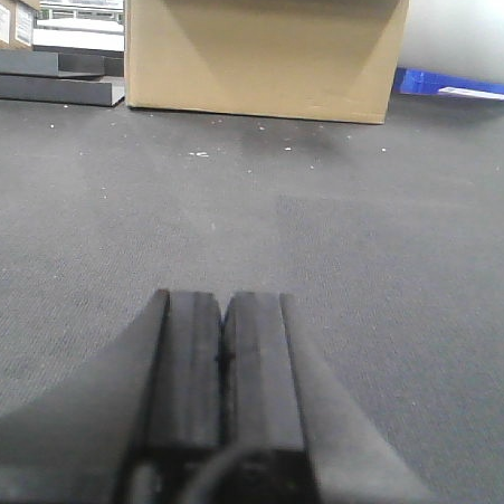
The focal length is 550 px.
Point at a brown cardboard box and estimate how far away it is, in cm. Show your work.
Position in the image: (300, 43)
Edge pixels: (128, 29), (399, 48)
Size in pixels = sqrt((399 - 128)**2 + (48 - 29)**2) = 272 px
Physical size ~ 43.2 cm
Depth = focal length * physical size / size in pixels = 550 * 43.2 / 272 = 87.4 cm
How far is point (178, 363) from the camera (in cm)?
9.2
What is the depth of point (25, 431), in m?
0.066
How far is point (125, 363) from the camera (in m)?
0.088
